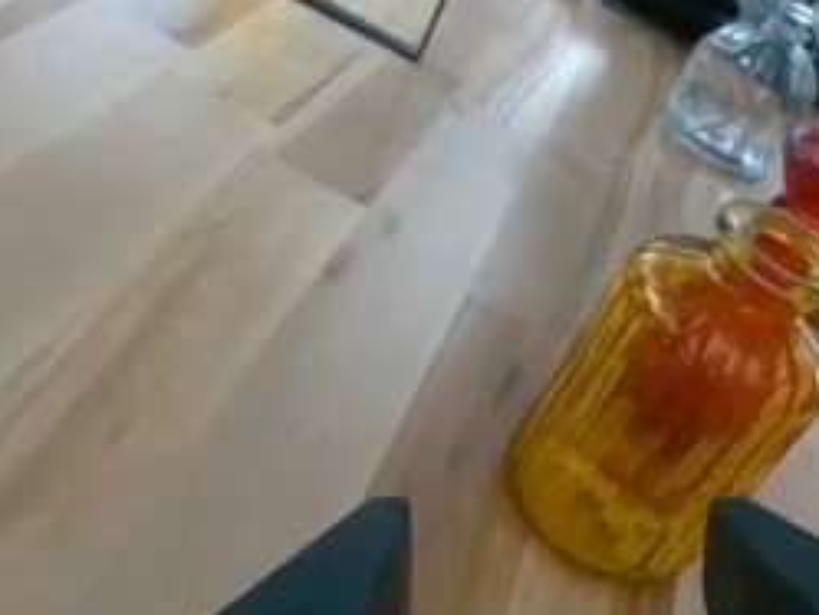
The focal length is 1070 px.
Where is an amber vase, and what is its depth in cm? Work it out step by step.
Location: (685, 396)
Endpoints: (571, 564), (801, 219)
Size in pixels = sqrt((801 - 571)^2 + (564 - 219)^2) = 415 px
Physical size: about 10.4 cm
Distance = focal length * physical size / size in pixels = 1070 * 10.4 / 415 = 26.8 cm
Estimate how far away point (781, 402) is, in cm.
25.1
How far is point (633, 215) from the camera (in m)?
0.456
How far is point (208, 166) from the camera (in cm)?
35.0
